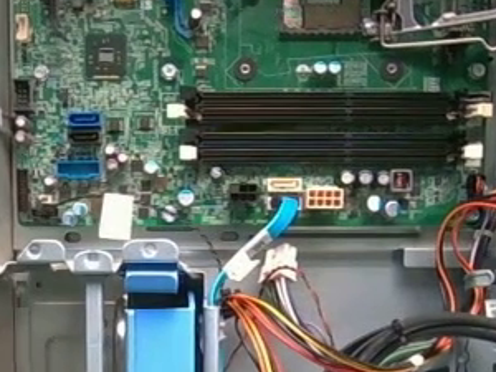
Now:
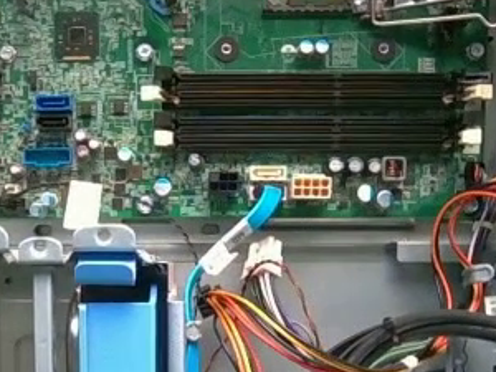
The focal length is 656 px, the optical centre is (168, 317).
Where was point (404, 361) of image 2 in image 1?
[411, 359]
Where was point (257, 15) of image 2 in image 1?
[274, 37]
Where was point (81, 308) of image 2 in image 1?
[129, 313]
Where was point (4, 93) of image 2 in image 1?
[37, 109]
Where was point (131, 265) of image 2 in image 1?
[174, 275]
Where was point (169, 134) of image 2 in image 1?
[193, 149]
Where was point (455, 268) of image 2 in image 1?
[458, 273]
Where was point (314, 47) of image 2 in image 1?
[327, 67]
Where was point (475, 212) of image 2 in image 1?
[476, 221]
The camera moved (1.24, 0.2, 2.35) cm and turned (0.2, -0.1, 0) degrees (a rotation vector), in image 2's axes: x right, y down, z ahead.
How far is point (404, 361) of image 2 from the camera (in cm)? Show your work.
In image 1: (411, 359)
Lens distortion: small
Without the rotation = (411, 359) rotated by (-0.2, 0.1, 0) degrees = (412, 361)
Disparity in x = 412 - 404 = 8 px, too small to triangulate
Depth ~ 28.4 cm
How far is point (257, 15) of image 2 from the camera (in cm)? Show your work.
In image 1: (274, 37)
Lens distortion: small
Without the rotation = (274, 37) rotated by (-0.2, 0.1, 0) degrees = (275, 40)
Disparity in y = 40 - 15 = 25 px
Pixels from centre = 40 - 317 = -277 px
Depth = (focal length * move down - pixels from centre * move ahead) / disparity = (656 * 0.2 - (-277) * 2.35) / 25 = (131.2 - (-650.95)) / 25 = 782.15 / 25 = 31.3 cm
